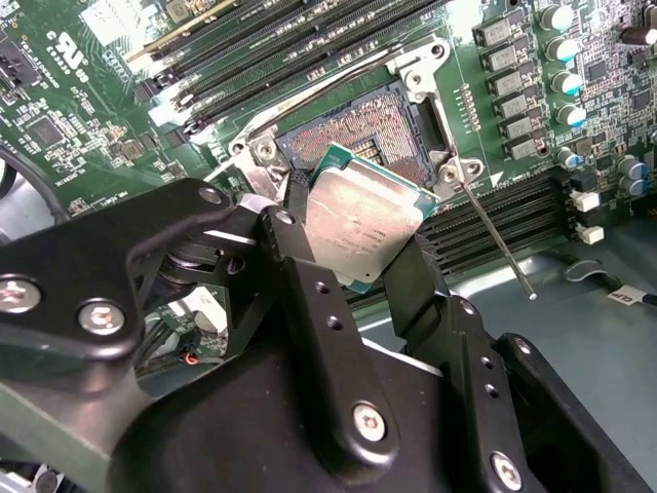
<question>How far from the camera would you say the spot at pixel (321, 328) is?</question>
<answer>~3.1 inches</answer>
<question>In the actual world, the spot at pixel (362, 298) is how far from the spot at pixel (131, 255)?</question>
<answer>~6.5 inches</answer>
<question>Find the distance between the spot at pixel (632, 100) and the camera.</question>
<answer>~6.9 inches</answer>
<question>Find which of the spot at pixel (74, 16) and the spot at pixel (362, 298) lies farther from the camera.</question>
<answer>The spot at pixel (362, 298)</answer>
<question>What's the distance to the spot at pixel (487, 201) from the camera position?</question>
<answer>~7.9 inches</answer>
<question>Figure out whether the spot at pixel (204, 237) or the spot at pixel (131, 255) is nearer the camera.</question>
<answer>The spot at pixel (131, 255)</answer>
